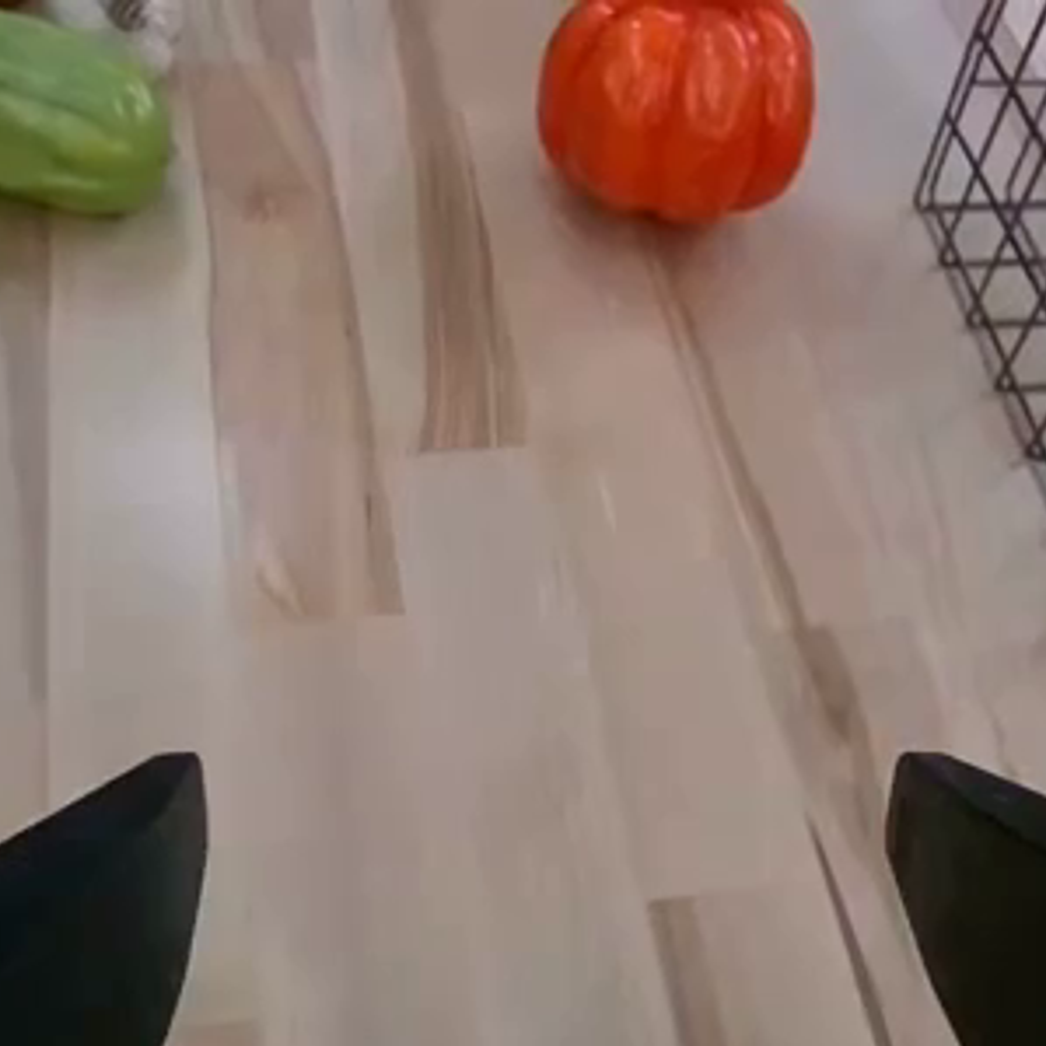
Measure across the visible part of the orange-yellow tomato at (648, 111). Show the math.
Real size ≈ 7.7 cm
Endpoints: (540, 111), (809, 111)
Apparent size = 809 - 540 = 269 px
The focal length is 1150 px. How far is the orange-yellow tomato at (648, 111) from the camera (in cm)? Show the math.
Depth = focal length · real size / apparent size = 1150 · 7.7 / 269 = 32.9 cm
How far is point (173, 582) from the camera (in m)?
0.286
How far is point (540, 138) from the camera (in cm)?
34.3
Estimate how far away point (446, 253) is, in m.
0.348
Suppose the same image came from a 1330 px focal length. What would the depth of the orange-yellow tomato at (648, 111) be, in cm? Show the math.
Depth = focal length · real size / apparent size = 1330 · 7.7 / 269 = 38.1 cm
